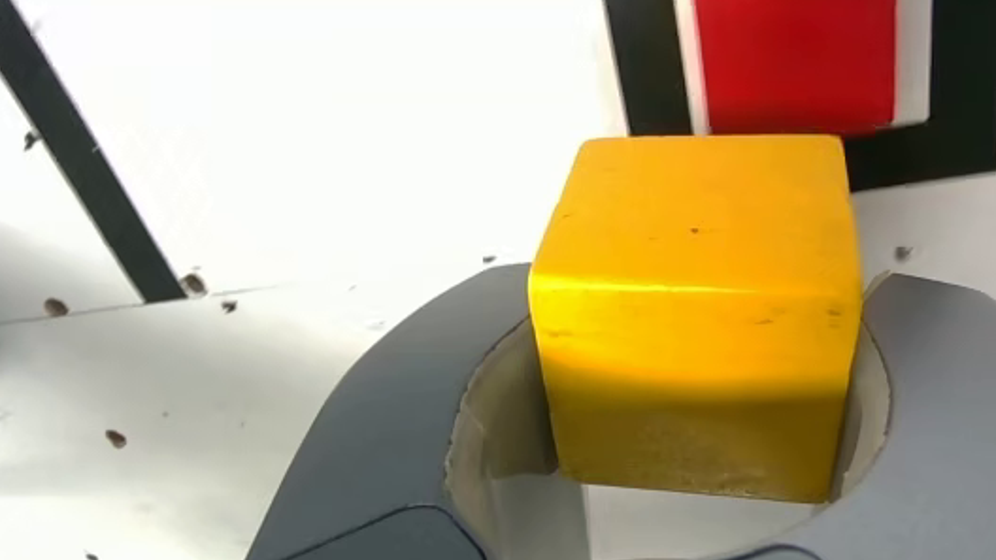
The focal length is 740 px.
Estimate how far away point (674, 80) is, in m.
0.199
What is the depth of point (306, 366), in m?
0.278
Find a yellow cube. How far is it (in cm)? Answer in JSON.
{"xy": [698, 315], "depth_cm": 9.0}
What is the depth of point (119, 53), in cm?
21.9
